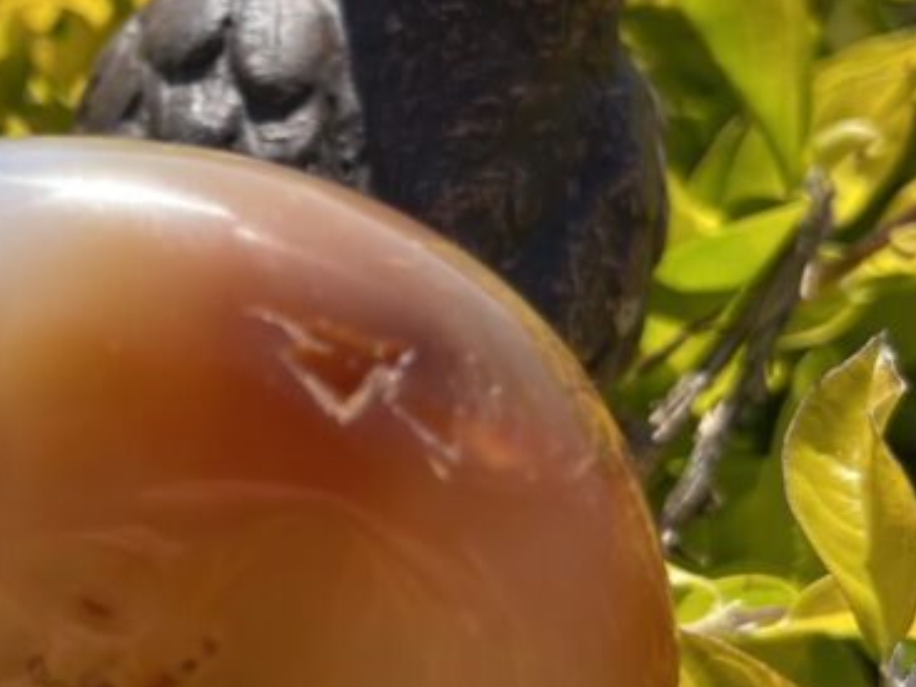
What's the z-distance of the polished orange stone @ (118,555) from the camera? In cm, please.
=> 22 cm
